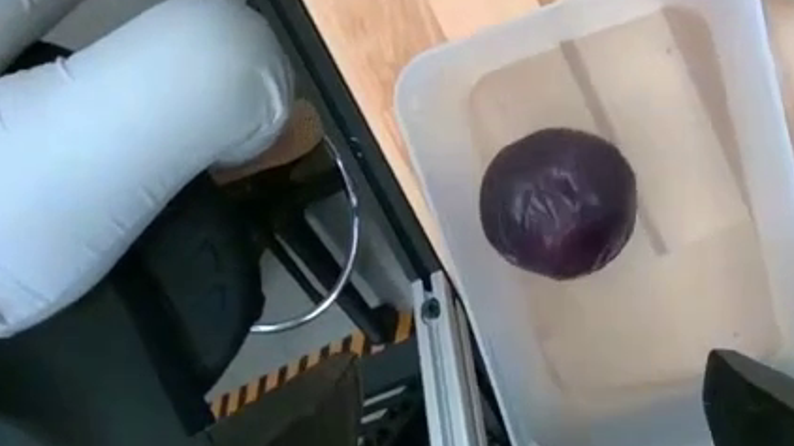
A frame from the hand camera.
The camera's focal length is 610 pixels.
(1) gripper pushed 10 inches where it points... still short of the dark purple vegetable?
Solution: No.
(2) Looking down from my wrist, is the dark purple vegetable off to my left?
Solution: No.
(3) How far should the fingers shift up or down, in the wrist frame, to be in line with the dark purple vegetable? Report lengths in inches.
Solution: up 0.2
